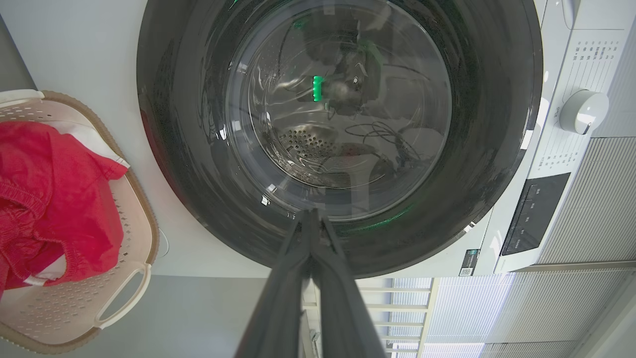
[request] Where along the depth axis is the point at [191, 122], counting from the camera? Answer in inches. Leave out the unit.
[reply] 12
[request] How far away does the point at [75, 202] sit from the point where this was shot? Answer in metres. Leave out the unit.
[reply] 0.28
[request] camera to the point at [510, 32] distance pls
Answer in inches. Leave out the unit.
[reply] 9
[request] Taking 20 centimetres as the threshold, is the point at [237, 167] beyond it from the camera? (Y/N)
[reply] Y
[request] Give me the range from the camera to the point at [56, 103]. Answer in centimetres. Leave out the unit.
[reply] 27
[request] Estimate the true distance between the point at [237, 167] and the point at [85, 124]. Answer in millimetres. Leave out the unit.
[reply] 200
